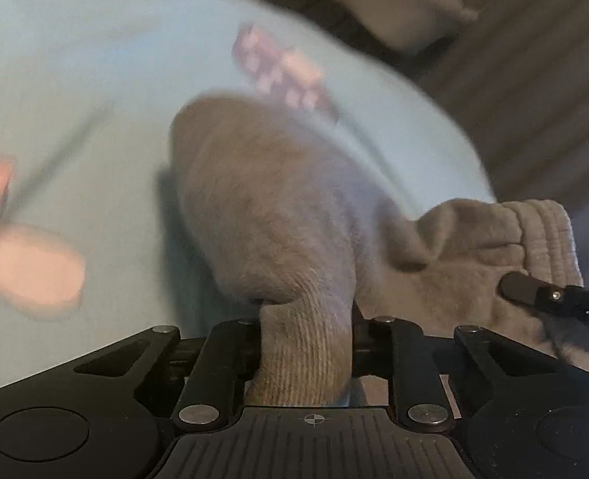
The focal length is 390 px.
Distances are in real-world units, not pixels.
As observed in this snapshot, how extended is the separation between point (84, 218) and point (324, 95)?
31.3 centimetres

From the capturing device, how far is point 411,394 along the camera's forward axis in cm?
6.7

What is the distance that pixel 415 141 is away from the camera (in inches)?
19.48

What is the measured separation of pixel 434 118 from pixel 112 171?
0.54m

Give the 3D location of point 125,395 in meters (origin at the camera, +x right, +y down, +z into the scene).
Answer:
(-0.032, 0.030, 0.065)

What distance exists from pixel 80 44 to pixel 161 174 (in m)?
0.13

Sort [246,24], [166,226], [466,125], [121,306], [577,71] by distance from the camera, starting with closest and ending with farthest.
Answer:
[121,306]
[166,226]
[246,24]
[577,71]
[466,125]

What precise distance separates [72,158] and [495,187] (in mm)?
1266

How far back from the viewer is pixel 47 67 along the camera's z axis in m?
0.21

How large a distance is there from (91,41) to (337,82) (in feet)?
0.98

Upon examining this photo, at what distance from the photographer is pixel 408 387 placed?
2.73 inches

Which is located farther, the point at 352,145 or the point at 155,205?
the point at 352,145

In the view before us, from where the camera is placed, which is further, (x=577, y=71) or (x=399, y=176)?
(x=577, y=71)

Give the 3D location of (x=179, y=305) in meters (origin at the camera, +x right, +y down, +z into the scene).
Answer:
(-0.060, 0.035, 0.194)

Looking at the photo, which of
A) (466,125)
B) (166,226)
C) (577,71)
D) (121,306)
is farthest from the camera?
(466,125)

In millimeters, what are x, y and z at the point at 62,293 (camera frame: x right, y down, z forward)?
(-110, 28, 160)

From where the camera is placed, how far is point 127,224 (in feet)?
0.64

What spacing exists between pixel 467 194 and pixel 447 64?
3.691 feet

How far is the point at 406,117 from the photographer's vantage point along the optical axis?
1.710 ft

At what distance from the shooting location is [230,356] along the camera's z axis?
0.09m

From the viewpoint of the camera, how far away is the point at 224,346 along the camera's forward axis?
0.09 meters

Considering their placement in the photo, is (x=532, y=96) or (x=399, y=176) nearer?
(x=399, y=176)

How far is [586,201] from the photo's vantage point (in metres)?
0.89
